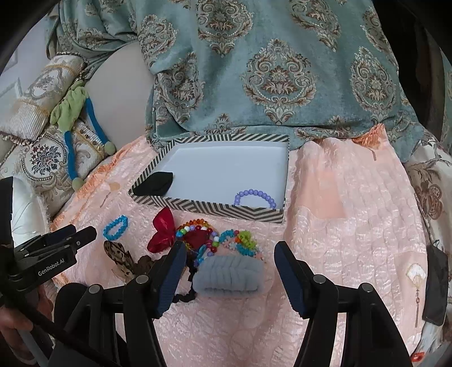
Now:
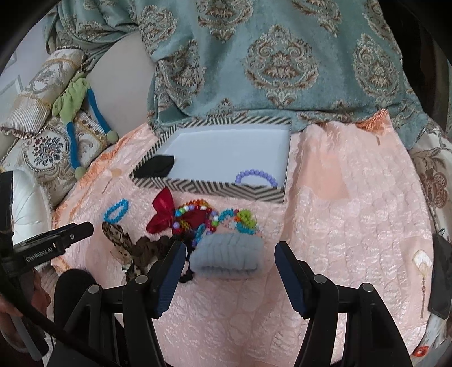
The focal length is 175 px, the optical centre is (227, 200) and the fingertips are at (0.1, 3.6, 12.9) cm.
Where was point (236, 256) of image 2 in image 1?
[238, 278]
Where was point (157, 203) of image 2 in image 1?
[157, 222]
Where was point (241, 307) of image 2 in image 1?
[243, 324]
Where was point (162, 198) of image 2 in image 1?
[162, 217]
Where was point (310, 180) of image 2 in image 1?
[308, 200]
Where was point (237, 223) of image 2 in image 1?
[237, 244]
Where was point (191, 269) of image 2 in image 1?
[194, 289]
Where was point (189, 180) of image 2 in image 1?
[189, 200]
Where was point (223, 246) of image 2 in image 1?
[225, 267]
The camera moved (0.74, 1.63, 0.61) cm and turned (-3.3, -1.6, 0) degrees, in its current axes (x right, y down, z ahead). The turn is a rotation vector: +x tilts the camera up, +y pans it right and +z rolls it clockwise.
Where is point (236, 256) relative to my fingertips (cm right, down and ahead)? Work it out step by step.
Match in image 1: (238, 278)
Lens distortion: too large to triangulate
Depth by eye ≈ 17.4 cm
Right of the camera ≈ 0.9 cm
Down from the camera ≈ 5.8 cm
From the fingertips = (right, down, depth) − fingertips = (0.9, 5.8, 17.4) − (0.1, 3.6, 12.9) = (0.8, 2.2, 4.5) cm
Between the fingers? no
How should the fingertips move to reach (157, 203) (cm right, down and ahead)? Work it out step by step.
Match in image 1: (157, 222)
Lens distortion: small
With the camera's turn undone = (157, 222) rotated by (3.3, 1.6, 0) degrees = (163, 212)
Shift in y = 212 − 203 = 9 px, too small to triangulate
Depth by eye ≈ 27.8 cm
Right of the camera ≈ -11.8 cm
Down from the camera ≈ 0.5 cm
From the fingertips = (right, down, depth) − fingertips = (-11.8, 0.5, 27.8) − (0.1, 3.6, 12.9) = (-11.9, -3.1, 14.9) cm
Between the fingers? no
